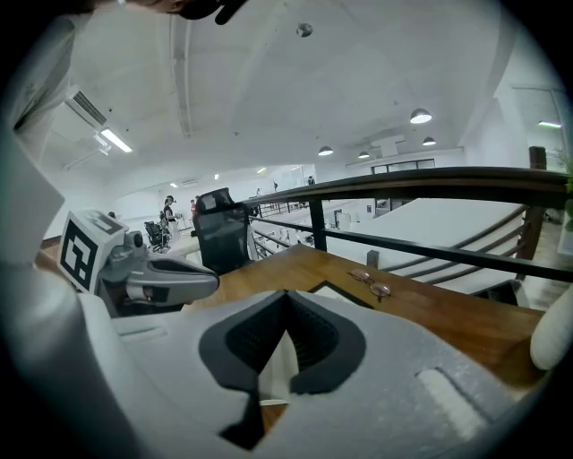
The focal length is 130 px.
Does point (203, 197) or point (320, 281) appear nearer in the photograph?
point (320, 281)

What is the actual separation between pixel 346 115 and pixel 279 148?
2.360 metres

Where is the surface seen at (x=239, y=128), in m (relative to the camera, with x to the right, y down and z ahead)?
(-1.373, -2.754, 3.274)

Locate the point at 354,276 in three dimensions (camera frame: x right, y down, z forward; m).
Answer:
(0.195, 0.150, 0.353)

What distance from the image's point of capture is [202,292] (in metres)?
0.135

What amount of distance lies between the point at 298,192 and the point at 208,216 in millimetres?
788

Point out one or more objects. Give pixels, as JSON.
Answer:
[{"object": "case", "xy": [279, 369]}]

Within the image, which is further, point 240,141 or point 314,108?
point 240,141

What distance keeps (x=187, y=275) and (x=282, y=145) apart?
189.36 inches

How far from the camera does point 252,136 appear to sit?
3570mm

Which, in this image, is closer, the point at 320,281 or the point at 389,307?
the point at 389,307

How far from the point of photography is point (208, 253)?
1.003 meters

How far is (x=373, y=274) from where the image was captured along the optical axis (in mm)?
344

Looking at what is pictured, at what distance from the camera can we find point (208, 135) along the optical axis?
9.899 feet

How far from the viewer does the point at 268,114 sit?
120.12 inches

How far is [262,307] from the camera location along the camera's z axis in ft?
0.246

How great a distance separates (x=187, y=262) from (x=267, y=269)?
0.375 metres

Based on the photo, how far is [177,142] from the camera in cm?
271.0
